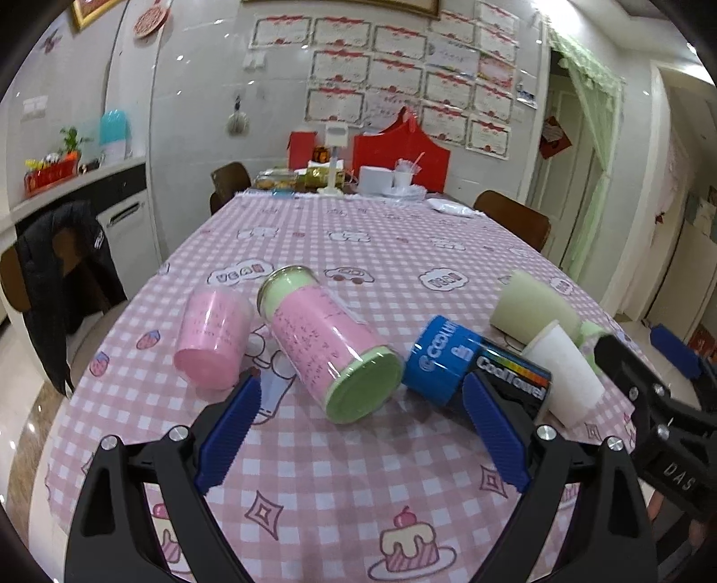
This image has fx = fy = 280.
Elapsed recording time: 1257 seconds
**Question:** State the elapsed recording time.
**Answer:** 1257 seconds

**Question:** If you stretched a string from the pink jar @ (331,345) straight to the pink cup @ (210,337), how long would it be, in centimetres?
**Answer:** Measured in 3D, the distance from the pink jar @ (331,345) to the pink cup @ (210,337) is 9.0 centimeters.

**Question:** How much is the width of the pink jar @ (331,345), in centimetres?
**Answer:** To fit around the pink jar @ (331,345), the fingers should spread 5.5 centimeters.

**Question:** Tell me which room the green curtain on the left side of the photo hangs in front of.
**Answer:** The green curtain is on the right, at a doorway; the room isn't clear

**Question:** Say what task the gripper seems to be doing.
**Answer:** Handling containers on a table

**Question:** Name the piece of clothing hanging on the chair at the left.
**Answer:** A black jacket

